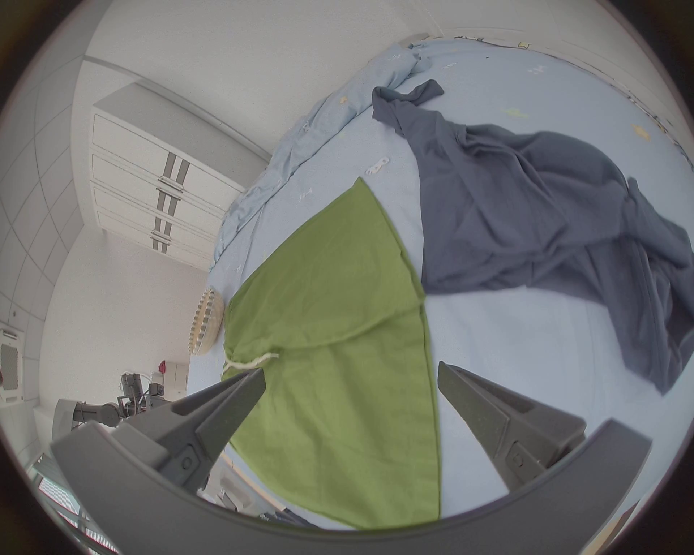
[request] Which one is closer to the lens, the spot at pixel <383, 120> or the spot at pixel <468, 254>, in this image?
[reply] The spot at pixel <468, 254>, I think.
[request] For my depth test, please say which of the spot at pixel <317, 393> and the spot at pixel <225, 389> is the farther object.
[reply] That's the spot at pixel <317, 393>.
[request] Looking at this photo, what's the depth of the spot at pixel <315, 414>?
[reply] Around 20.4 centimeters.
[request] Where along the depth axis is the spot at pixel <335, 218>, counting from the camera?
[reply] About 32.2 centimeters from the camera.
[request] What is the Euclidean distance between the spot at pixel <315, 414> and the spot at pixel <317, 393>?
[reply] 2.9 centimeters or so.
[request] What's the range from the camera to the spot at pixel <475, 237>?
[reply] I'd say 13.3 centimeters.
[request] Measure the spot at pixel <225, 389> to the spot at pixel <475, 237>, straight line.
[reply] I get 18.9 centimeters.
